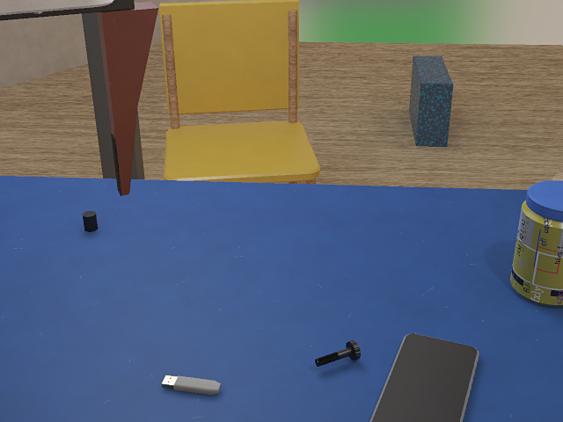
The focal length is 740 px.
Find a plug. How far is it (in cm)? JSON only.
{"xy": [192, 384], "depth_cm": 67.9}
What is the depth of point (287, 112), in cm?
384.6
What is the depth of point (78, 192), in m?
1.063
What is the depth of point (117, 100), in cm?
39.5
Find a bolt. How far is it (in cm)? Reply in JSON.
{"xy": [347, 352], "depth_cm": 71.2}
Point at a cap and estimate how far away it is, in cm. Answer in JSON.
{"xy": [90, 221], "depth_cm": 94.9}
